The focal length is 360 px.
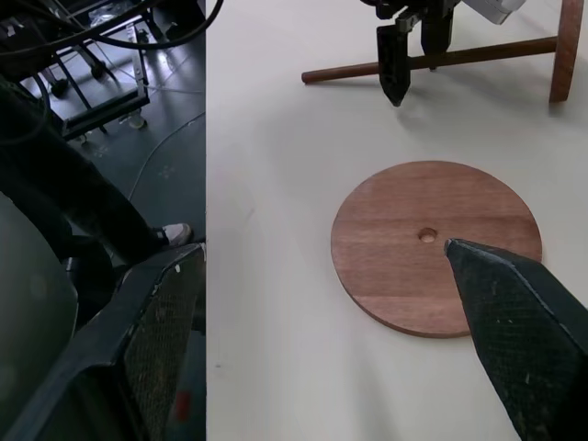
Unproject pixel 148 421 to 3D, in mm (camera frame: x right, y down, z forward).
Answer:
(-25, 36, 64)

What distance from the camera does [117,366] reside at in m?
0.06

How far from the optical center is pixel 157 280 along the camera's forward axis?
72 millimetres

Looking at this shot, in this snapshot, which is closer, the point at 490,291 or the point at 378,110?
the point at 490,291

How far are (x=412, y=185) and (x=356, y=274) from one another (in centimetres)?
8.3

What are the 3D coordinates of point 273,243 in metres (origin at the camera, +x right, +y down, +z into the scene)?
(-0.013, 0.019, 0.297)

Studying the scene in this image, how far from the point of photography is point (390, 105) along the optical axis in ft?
1.14

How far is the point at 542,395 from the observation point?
0.209 ft

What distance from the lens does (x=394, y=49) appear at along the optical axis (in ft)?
0.96

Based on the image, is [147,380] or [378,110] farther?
[378,110]

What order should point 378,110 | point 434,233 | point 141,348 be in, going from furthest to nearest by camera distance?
point 378,110 → point 434,233 → point 141,348

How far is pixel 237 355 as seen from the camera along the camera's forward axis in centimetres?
25.2

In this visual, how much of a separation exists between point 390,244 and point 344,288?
4.4 centimetres

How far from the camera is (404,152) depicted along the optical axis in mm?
310

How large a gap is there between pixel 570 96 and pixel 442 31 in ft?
0.39

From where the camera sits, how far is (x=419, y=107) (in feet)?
1.10

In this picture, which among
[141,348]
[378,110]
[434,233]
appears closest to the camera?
[141,348]

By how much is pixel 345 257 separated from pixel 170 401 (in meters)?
0.19

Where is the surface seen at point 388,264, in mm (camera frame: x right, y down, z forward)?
(67, 30, 246)

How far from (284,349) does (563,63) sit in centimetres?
29.4

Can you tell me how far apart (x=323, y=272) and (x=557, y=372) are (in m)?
0.21

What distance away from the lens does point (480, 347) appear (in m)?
0.09

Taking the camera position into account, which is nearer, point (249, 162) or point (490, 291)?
point (490, 291)
